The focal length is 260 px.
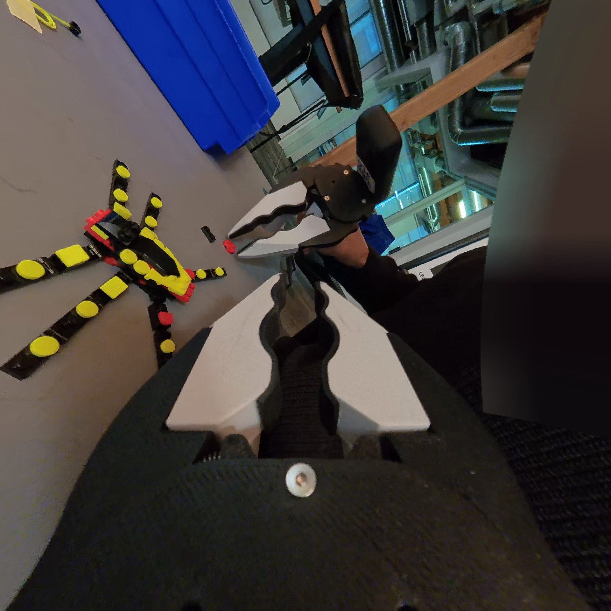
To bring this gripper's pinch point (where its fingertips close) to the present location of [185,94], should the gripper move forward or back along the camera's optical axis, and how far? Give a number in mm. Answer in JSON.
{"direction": "forward", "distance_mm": 139}

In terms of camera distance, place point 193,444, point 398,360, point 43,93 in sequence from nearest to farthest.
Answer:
point 193,444 < point 398,360 < point 43,93

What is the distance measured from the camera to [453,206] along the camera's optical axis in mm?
4214

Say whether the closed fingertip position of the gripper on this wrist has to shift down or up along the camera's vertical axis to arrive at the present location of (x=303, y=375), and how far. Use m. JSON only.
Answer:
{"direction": "down", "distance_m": 0.079}

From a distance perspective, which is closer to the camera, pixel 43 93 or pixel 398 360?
pixel 398 360

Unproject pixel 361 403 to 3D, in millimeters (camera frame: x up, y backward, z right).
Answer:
(-26, -69, 15)

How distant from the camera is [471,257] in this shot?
0.299 metres

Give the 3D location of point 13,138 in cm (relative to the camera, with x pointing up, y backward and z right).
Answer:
(8.4, -12.9, -14.7)

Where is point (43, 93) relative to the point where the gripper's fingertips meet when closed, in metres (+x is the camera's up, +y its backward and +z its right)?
(0.114, -0.003, -0.159)

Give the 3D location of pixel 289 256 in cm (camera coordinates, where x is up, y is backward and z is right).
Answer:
(7.6, -40.3, -2.6)

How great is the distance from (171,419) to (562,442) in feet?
0.609

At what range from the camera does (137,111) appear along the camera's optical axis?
237 mm

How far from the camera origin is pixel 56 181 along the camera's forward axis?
14.0 centimetres

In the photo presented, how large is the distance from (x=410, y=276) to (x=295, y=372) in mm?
262

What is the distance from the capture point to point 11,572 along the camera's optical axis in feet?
0.253

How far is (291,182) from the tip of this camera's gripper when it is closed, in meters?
0.184

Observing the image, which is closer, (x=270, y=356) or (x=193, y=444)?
(x=193, y=444)

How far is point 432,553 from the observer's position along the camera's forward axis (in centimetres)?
4.1

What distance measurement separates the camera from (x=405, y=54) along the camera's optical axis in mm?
4606

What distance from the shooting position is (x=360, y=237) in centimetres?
34.4

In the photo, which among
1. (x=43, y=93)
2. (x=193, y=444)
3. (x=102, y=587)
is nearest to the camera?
(x=102, y=587)

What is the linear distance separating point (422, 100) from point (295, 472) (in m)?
3.096

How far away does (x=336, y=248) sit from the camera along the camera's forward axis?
0.333 metres

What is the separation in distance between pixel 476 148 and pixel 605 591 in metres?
4.752

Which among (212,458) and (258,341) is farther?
(258,341)

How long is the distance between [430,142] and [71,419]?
5867mm

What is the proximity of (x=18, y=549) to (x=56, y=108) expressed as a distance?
0.732 feet
